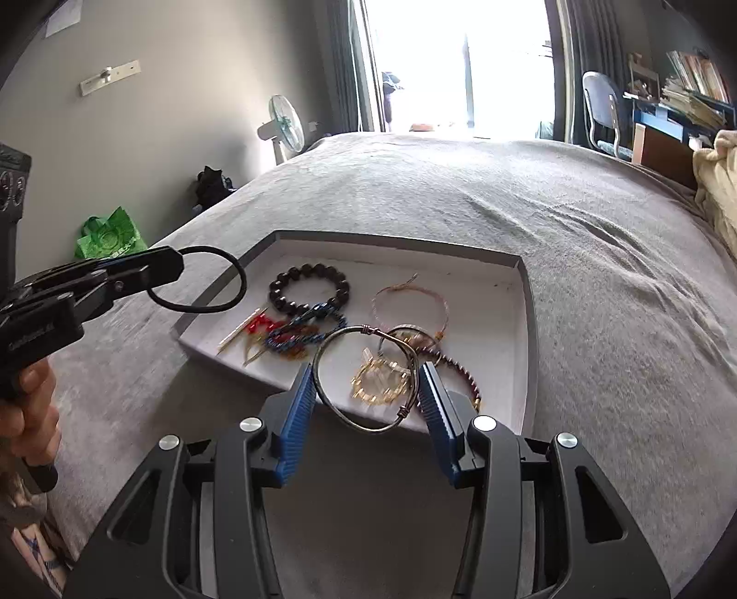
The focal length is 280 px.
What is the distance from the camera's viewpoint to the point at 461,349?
0.710 feet

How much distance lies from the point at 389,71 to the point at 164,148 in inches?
90.12

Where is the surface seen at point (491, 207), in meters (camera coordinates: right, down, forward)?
(0.200, -0.150, 0.399)

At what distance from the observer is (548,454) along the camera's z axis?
6.3 cm

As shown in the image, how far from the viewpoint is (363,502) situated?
139 millimetres

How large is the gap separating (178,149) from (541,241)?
166.2cm

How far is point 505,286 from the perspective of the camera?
259mm

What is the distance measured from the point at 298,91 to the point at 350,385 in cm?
239.1

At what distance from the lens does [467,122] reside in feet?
6.64

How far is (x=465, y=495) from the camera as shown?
13.3 centimetres

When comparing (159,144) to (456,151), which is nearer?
(456,151)

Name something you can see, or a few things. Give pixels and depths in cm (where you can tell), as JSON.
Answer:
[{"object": "standing fan", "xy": [286, 125], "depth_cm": 145.6}, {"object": "grey tray", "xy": [530, 332], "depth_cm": 18.6}, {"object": "black bead bracelet", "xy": [309, 285]}, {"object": "thin metal wire bangle", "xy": [341, 335]}, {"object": "green bag", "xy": [110, 234]}, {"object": "black cord bracelet", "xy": [229, 269]}]

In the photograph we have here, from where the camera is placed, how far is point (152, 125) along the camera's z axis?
920mm

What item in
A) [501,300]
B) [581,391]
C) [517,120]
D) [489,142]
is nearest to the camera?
[581,391]

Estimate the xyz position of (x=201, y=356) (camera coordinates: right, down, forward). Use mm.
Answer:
(-134, 44, 201)

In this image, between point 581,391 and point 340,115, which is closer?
point 581,391

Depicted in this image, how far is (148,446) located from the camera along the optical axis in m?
0.16

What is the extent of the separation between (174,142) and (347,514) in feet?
5.58
